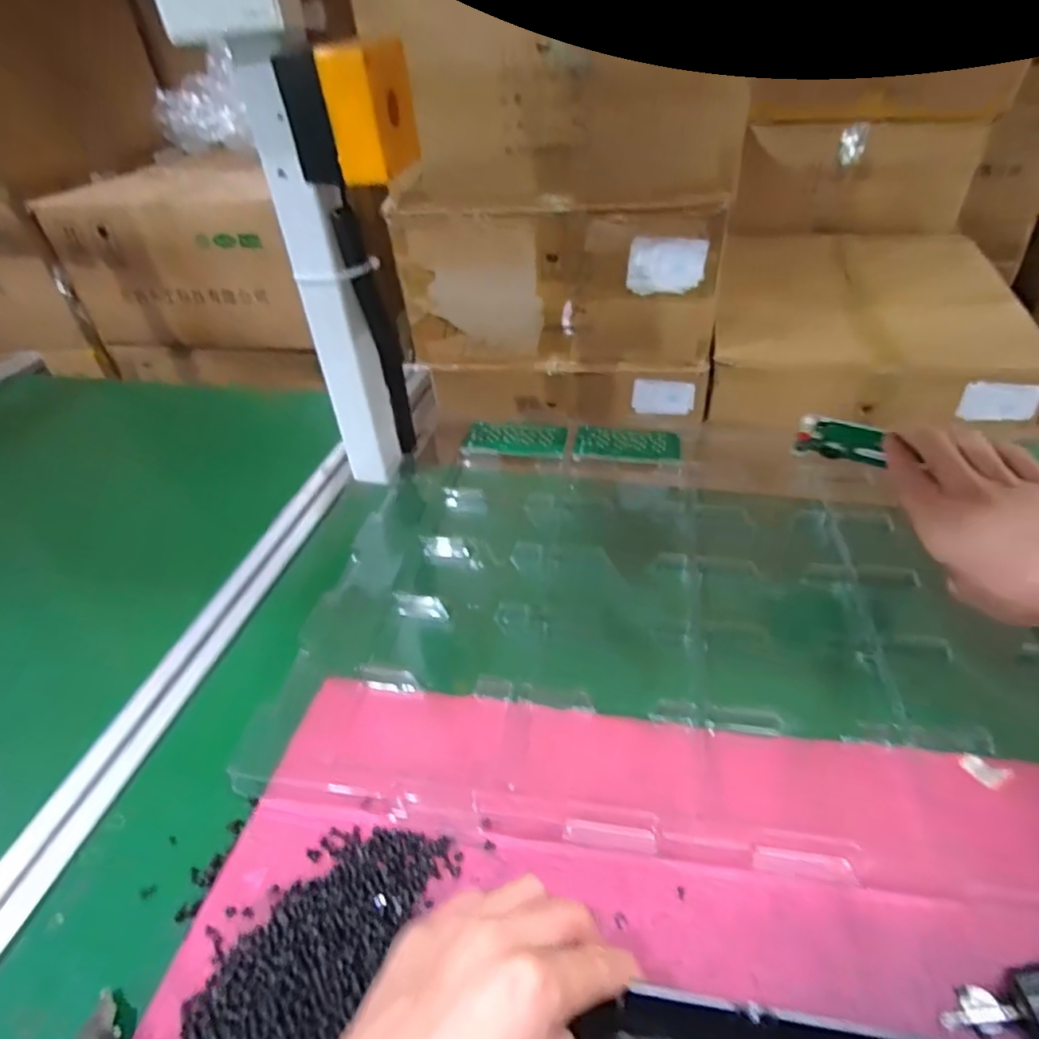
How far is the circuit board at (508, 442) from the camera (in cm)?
66.9
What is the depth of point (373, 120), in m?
0.410
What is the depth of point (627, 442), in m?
0.644
